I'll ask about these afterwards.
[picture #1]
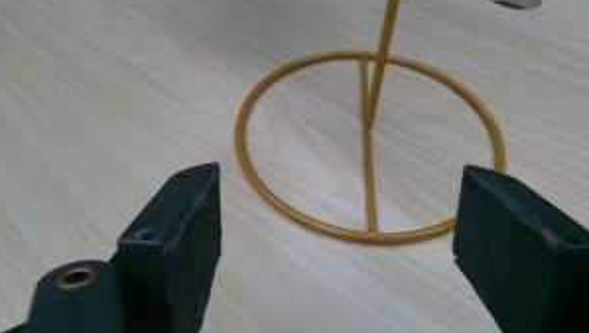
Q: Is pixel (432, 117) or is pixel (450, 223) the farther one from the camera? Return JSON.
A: {"estimate": "pixel (432, 117)"}
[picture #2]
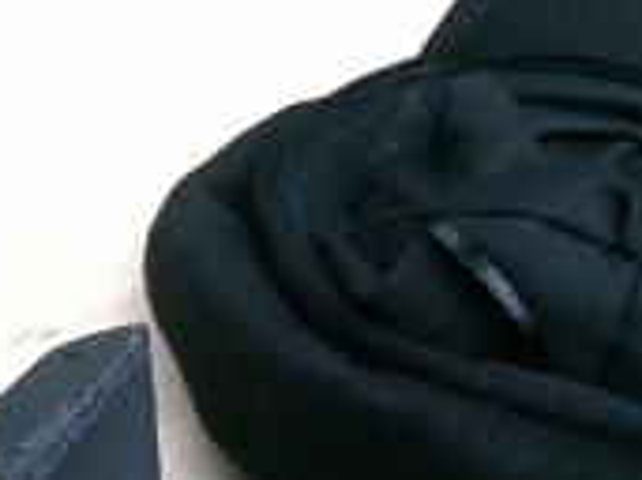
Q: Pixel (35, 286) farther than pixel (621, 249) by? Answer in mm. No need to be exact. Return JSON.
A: {"estimate_mm": 84}
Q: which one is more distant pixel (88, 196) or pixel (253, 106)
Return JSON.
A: {"estimate": "pixel (253, 106)"}
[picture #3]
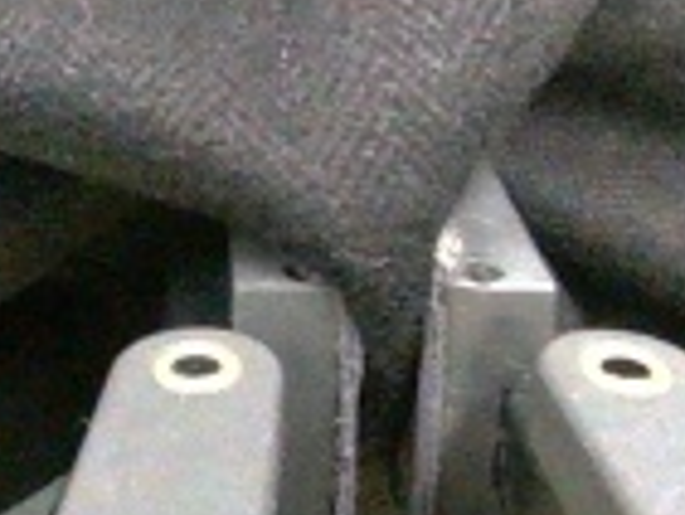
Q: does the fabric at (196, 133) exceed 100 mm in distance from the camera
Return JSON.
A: {"estimate": false}
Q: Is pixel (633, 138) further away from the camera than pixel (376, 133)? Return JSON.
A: {"estimate": true}
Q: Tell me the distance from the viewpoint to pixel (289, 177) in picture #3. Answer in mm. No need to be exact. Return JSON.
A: {"estimate_mm": 79}
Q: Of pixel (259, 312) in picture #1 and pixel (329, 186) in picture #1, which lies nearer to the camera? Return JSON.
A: {"estimate": "pixel (259, 312) in picture #1"}
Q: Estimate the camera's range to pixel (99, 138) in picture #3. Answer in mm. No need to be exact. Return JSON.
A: {"estimate_mm": 78}
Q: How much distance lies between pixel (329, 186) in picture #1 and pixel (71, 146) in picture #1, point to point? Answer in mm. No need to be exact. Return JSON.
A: {"estimate_mm": 153}
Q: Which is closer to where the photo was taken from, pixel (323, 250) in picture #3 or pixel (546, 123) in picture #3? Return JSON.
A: {"estimate": "pixel (323, 250) in picture #3"}
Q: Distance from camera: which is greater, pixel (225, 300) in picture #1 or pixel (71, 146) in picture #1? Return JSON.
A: {"estimate": "pixel (71, 146) in picture #1"}
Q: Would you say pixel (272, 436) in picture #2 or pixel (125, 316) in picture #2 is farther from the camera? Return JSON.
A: {"estimate": "pixel (125, 316) in picture #2"}
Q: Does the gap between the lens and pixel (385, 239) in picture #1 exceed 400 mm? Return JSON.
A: {"estimate": false}
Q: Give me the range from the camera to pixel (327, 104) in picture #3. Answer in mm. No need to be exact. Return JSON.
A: {"estimate_mm": 79}
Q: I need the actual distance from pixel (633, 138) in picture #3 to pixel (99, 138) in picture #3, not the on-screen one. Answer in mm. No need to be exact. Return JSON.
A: {"estimate_mm": 54}
